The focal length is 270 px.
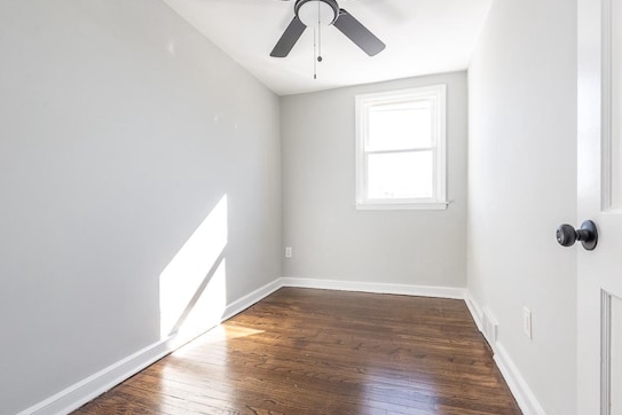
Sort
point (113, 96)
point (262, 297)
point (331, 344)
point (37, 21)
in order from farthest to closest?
point (262, 297)
point (331, 344)
point (113, 96)
point (37, 21)

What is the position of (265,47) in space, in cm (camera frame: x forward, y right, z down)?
(239, -37, -136)

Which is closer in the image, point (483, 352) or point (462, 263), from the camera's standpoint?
point (483, 352)

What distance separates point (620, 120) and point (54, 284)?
206 centimetres

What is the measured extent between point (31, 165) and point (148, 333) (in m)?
1.11

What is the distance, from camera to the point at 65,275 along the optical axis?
1377 millimetres

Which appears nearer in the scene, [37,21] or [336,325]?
[37,21]

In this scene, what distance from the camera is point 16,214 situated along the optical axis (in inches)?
48.6

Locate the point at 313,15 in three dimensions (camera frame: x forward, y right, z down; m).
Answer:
(1.58, 0.02, -1.08)

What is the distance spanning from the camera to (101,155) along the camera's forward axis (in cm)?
153

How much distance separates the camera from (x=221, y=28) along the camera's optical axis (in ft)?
7.11

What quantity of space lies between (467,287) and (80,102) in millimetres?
3302

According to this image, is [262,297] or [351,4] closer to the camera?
[351,4]

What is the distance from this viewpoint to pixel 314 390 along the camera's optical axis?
1428mm

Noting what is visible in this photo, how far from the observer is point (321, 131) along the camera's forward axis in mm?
3291

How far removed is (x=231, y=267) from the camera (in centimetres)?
255

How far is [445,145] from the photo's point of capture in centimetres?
281

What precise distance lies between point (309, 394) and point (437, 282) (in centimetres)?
201

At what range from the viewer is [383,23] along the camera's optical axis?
2.04 meters

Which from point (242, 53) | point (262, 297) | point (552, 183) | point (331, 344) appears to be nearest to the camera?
point (552, 183)

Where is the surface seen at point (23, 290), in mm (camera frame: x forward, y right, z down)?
(1243, -1223, 357)

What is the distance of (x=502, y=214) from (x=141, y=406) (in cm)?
221

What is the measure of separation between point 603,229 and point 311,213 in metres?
2.86
